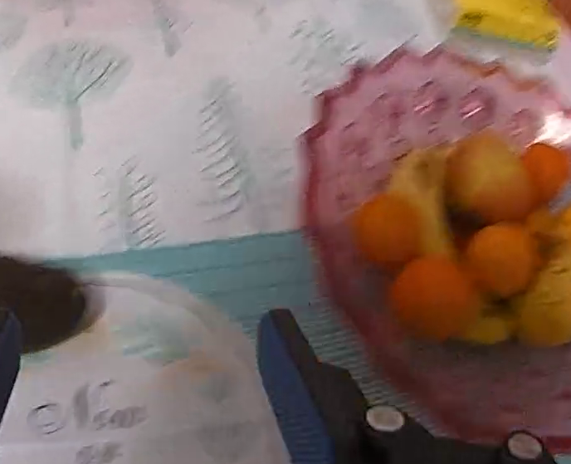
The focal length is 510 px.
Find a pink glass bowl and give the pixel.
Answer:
[387, 104]

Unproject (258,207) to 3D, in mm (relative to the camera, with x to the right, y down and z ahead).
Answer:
(-18, -16, 331)

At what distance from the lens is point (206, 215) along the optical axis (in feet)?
1.050

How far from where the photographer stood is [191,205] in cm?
32.2

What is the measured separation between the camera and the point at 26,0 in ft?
1.362

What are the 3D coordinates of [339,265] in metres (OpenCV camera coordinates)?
(0.026, 0.016, 0.240)

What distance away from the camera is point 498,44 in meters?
0.473

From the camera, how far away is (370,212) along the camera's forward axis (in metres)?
0.267

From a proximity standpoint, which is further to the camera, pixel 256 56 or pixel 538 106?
pixel 256 56

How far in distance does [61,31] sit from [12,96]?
9.2 centimetres

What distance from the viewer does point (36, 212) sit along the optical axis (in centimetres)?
29.6

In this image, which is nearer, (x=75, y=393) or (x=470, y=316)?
(x=75, y=393)

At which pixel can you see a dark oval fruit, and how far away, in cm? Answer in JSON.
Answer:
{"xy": [3, 291], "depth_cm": 21.5}

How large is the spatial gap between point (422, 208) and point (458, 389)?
108 millimetres

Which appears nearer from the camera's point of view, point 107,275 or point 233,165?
point 107,275

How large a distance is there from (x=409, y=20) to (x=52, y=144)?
374 millimetres

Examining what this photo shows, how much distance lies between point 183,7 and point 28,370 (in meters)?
0.351

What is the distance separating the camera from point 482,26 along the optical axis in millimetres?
454

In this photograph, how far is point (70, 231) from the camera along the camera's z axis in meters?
0.294
